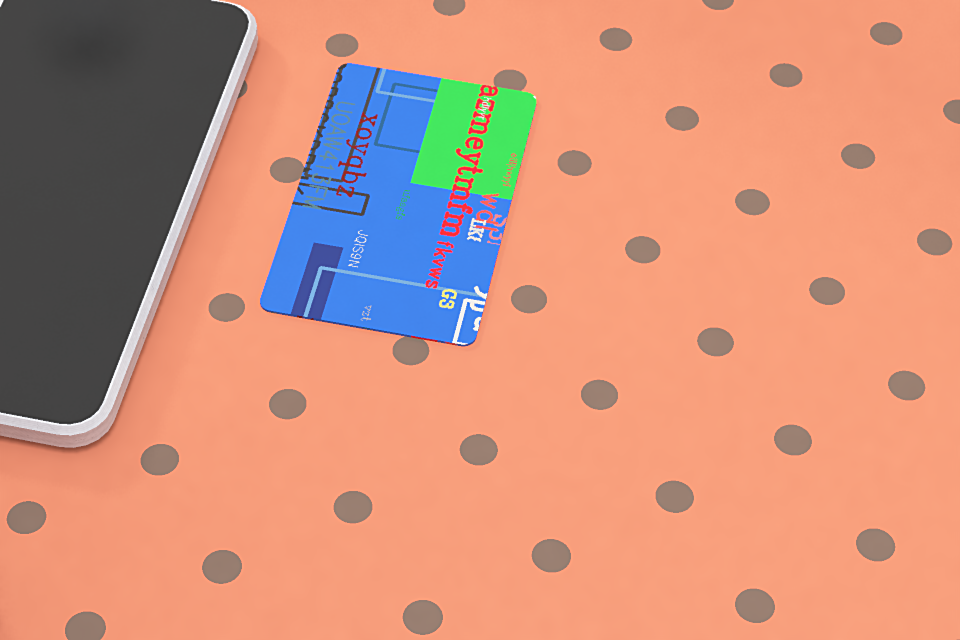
Prompt: the depth at the card @ x=401, y=205, in inches? Number only.
Response: 22.5

Prompt: Estimate the distance from the camera to pixel x=398, y=334. Use inches. Number only.
Response: 21.5

Prompt: How far is pixel x=811, y=583 from where the picture was taken, in inches? Number only.
Response: 20.0

